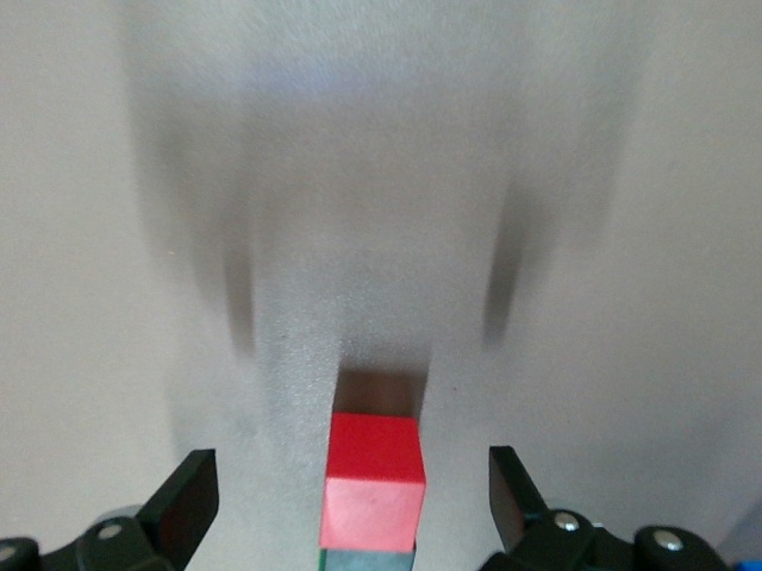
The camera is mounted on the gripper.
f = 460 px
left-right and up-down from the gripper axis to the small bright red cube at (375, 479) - right by 8 mm and down by 5 mm
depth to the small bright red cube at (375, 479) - 157 mm
